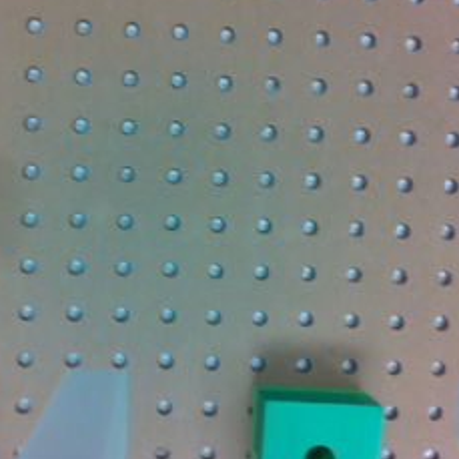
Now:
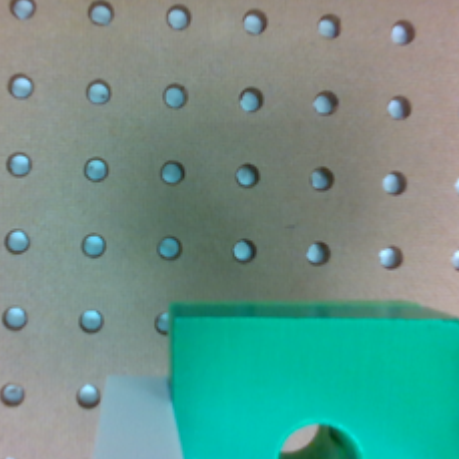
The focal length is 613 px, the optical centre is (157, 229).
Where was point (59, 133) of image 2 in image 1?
[192, 297]
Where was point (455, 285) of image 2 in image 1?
[435, 384]
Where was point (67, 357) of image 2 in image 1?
[197, 431]
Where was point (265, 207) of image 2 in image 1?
[318, 339]
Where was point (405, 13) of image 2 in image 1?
[405, 219]
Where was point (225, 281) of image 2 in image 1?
[293, 384]
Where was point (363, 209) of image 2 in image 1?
[378, 339]
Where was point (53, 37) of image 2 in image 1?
[189, 240]
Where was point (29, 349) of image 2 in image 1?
[174, 426]
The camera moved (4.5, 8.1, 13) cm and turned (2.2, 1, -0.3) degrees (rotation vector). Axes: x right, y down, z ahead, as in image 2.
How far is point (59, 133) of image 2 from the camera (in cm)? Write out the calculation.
Same point in image 1: (192, 297)
Lens distortion: small
Corrected for the turn = (192, 297) rotated by (-2.2, -1, 0.3) degrees = (181, 321)
Parallax in y = 321 − 133 = 188 px
Pixels from centre = 321 − 229 = 92 px
Depth = (focal length × move down − pixels from centre × move ahead) / parallax = (613 × 8.1 − 92 × 13) / 188 = (4965.3 − 1196) / 188 = 3769.3 / 188 = 20.0 cm
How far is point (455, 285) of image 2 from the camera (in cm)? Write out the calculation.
Same point in image 1: (435, 384)
Lens distortion: small
Corrected for the turn = (435, 384) rotated by (-2.2, -1, 0.3) degrees = (424, 409)
Parallax in y = 409 − 285 = 124 px
Pixels from centre = 409 − 229 = 180 px
Depth = (focal length × move down − pixels from centre × move ahead) / parallax = (613 × 8.1 − 180 × 13) / 124 = (4965.3 − 2340) / 124 = 2625.3 / 124 = 21.2 cm
